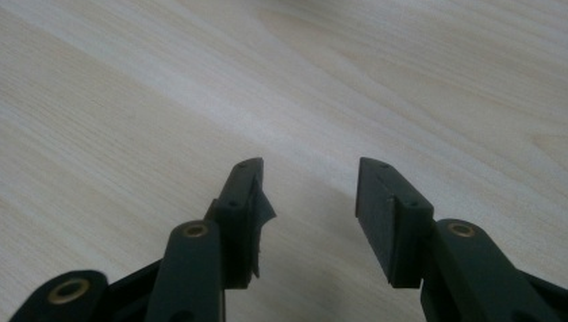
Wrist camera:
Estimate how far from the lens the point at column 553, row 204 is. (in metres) 0.130
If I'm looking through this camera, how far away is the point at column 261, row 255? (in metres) 0.132
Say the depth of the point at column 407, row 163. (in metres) 0.138
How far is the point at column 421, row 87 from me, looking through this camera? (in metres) 0.146
